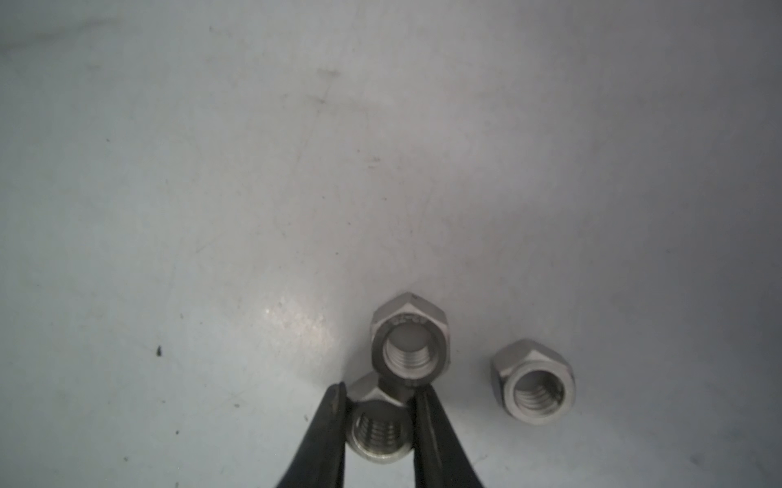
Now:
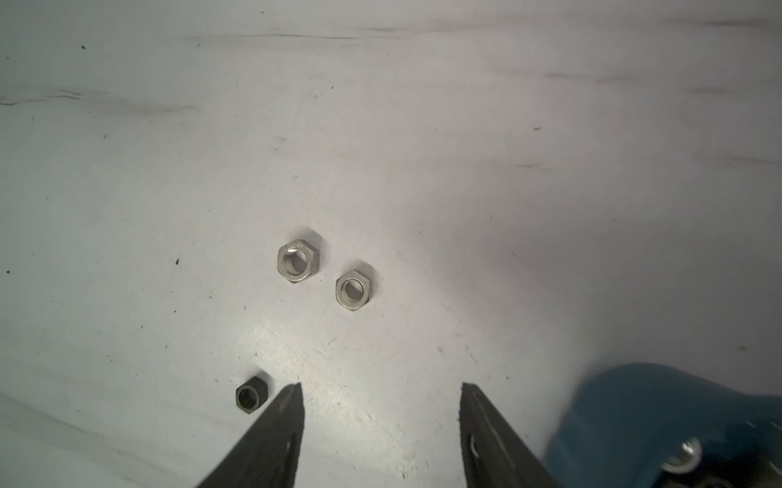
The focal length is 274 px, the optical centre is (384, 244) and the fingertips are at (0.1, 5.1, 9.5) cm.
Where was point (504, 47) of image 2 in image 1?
out of view
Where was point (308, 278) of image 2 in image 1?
[438, 374]
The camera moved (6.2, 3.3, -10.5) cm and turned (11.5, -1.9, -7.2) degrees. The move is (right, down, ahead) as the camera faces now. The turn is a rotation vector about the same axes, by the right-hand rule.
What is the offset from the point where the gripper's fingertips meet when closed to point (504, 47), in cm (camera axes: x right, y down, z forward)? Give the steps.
Same point in image 1: out of view, so can't triangulate
Depth ≈ 16.8 cm
Right of the camera ≈ 7.4 cm
Down from the camera ≈ -11.3 cm
From the fingertips = (right, down, depth) - fingertips = (7.4, -11.3, 16.8) - (0.1, 5.1, 9.5) = (7.3, -16.4, 7.3) cm
Would closing now pinch that exact spot? no
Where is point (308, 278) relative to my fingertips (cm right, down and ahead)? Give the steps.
Same point in image 1: (438, 374)
Lens distortion: small
Corrected for the turn = (438, 374) rotated by (-11.5, 1.9, 7.2) degrees = (432, 458)
Disparity in y = 458 - 278 = 180 px
Pixels from centre = 458 - 244 = 214 px
Depth = (focal length × move down - pixels from centre × move ahead) / disparity = (274 × 3.3 - 214 × (-10.5)) / 180 = (904.2 - (-2247)) / 180 = 3151.2 / 180 = 17.5 cm
Right of the camera = (x - centre x) × depth / focal length = (308 - 384) × 17.5 / 274 = -4.9 cm
Down from the camera = (y - centre y) × depth / focal length = (278 - 244) × 17.5 / 274 = 2.2 cm
From the fingertips = (right, down, depth) - fingertips = (-4.9, 2.2, 17.5) - (0.1, 5.1, 9.5) = (-5.0, -2.9, 8.0) cm
Would closing now pinch that exact spot? no
